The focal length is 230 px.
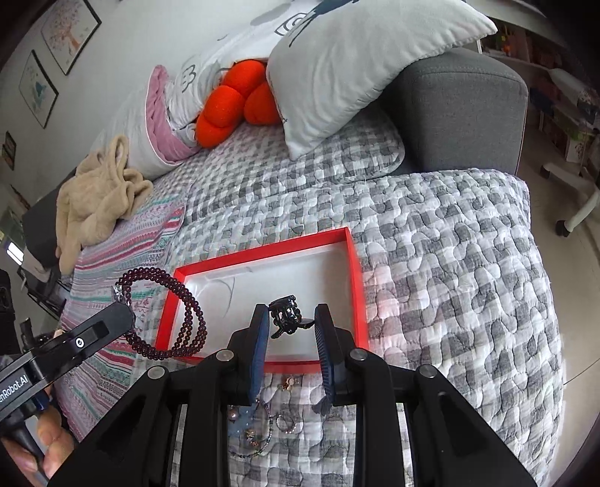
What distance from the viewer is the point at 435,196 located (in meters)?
0.209

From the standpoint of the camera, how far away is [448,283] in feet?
0.522

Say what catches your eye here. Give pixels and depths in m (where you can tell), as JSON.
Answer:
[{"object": "bead bracelet", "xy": [187, 304]}, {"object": "striped blanket", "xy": [122, 267], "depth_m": 0.542}, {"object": "small black ornament", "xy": [285, 317], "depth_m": 0.121}, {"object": "grey armrest", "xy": [461, 112], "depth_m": 0.181}, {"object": "red box", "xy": [352, 262], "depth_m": 0.143}]

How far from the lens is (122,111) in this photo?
0.695 metres

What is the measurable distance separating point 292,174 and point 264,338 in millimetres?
308

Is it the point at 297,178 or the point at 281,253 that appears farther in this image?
the point at 297,178

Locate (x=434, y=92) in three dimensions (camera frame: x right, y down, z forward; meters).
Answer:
(0.158, -0.181, 0.175)

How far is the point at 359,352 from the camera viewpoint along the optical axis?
0.253 feet

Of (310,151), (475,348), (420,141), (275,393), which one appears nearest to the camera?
(475,348)

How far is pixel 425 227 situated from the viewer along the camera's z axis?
19.6 cm

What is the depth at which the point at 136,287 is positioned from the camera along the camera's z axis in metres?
0.427

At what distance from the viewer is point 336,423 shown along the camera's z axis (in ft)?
0.441

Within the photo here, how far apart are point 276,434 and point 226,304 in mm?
122

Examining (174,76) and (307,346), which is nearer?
(307,346)

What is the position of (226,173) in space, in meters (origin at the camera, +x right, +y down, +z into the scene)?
(-0.146, -0.174, 0.467)

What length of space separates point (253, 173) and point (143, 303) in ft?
1.073

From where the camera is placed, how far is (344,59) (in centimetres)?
21.4

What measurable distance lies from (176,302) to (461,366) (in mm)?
260
